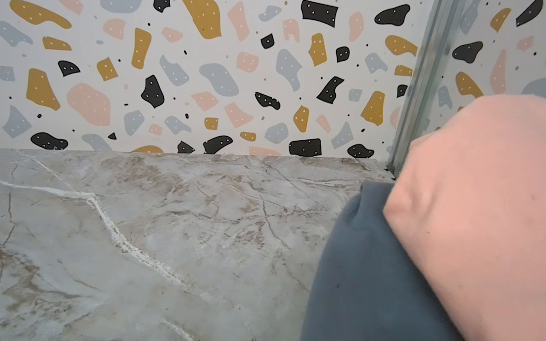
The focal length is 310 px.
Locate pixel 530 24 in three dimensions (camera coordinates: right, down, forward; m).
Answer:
(0.281, -0.148, 0.335)

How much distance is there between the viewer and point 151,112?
1.554 ft

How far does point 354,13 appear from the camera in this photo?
43.9cm

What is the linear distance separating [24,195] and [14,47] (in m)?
0.19

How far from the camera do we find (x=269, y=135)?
20.00 inches

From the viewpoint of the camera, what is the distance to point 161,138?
49.3cm

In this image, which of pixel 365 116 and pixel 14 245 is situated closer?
pixel 14 245

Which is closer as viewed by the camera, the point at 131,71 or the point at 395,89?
the point at 131,71

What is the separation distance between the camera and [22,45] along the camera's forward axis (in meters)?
0.42

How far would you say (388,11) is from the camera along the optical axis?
44.2 cm

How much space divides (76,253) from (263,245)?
0.18m

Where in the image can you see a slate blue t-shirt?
(360, 315)

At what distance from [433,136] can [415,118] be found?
14.73 inches

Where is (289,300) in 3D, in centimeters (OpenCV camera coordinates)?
(1.5, 10.8, 26.8)

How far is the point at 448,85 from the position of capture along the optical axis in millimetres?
451

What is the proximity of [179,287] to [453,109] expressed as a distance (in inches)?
16.51
